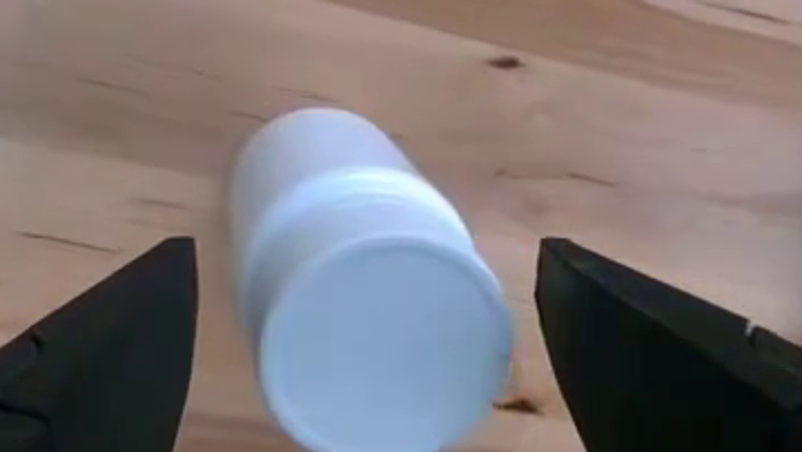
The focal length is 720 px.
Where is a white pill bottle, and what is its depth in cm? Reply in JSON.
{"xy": [362, 286], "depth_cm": 9.2}
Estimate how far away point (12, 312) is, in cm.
15.7
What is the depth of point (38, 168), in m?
0.15
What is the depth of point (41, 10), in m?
0.14
